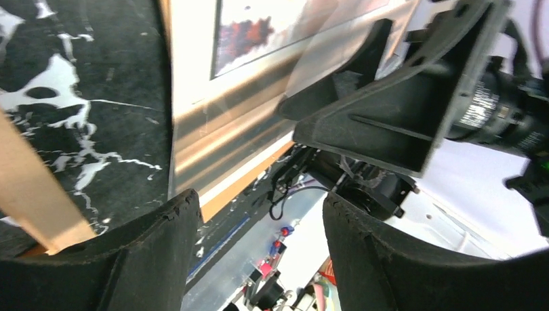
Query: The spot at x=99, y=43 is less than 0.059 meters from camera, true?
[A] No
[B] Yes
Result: A
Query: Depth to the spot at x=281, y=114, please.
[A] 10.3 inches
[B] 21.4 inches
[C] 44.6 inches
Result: A
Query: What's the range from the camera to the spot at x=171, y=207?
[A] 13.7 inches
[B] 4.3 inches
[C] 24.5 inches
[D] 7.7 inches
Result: B
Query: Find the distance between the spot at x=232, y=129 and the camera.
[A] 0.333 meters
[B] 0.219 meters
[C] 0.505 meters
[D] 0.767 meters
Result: B
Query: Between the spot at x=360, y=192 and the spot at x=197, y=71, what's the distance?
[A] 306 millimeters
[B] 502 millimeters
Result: A
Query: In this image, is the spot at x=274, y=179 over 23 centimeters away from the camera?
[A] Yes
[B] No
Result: A
